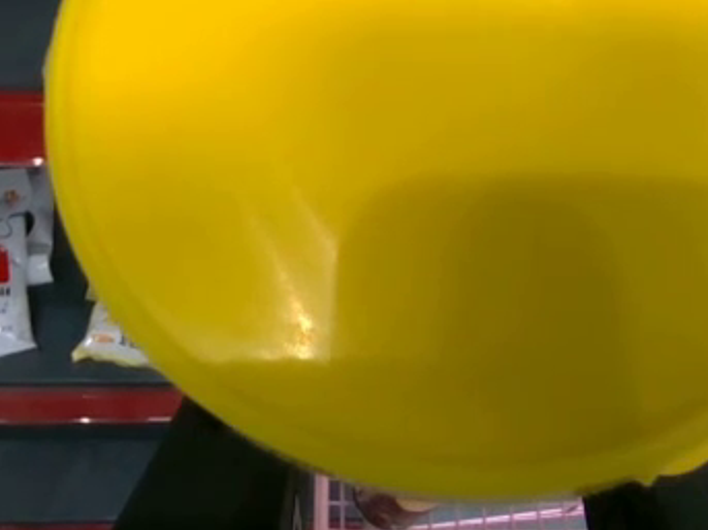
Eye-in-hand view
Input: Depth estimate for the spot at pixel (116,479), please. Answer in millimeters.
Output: Depth: 1020 millimeters.
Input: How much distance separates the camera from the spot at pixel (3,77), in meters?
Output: That's 0.344 meters.
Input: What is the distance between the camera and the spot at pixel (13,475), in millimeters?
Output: Estimated at 1023 millimeters.
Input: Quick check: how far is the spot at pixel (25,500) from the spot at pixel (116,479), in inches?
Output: Around 5.2 inches.
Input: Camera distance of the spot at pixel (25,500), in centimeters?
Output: Roughly 101.0 centimeters.
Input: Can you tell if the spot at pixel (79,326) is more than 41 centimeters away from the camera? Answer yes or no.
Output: Yes
